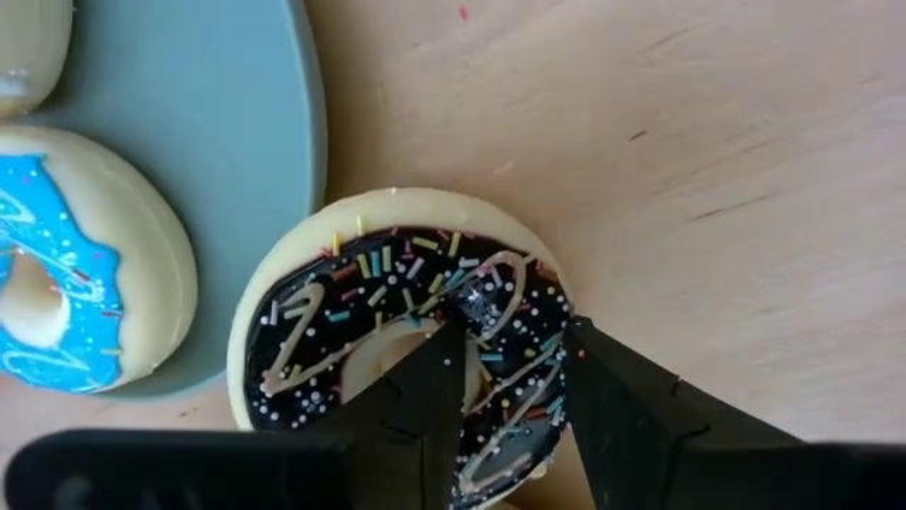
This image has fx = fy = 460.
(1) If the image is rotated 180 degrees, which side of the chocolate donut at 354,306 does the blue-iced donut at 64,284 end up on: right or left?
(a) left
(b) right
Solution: b
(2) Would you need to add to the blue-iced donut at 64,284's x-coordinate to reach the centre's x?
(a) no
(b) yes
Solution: b
